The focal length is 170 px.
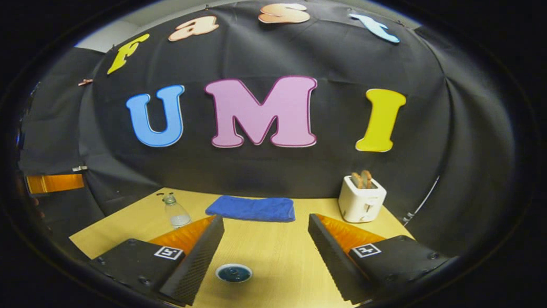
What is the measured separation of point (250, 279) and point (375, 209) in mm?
462

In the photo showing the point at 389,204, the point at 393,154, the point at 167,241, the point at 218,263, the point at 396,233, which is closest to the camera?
the point at 167,241

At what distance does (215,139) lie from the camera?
2.070 feet

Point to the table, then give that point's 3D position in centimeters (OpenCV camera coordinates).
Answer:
[268,250], at (-1.0, 33.5, 43.8)

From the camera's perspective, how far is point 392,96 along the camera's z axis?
514mm

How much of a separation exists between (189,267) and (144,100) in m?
0.82

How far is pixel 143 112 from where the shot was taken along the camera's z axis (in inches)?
23.16

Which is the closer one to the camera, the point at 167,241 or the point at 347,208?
the point at 167,241

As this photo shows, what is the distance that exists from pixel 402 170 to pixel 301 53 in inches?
27.91

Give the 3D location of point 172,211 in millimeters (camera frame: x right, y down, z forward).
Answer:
(-279, 179, 379)

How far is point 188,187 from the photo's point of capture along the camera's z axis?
0.73m

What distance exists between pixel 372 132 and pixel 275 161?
1.344 feet

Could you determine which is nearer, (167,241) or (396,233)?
(167,241)

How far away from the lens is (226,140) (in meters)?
0.63

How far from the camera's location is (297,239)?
19.35 inches

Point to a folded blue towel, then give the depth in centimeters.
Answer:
(251, 208), 66.8 centimeters

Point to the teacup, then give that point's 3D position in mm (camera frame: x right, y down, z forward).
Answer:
(234,272), at (-99, 355, 331)

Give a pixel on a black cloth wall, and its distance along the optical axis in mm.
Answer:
(268, 168), 669 mm

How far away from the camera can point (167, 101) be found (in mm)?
579

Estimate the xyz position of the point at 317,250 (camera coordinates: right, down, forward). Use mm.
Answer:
(139, 334, 428)

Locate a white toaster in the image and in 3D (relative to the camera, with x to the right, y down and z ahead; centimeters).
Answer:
[360,198], at (29.2, 16.7, 48.9)

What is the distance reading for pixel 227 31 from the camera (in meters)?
0.48
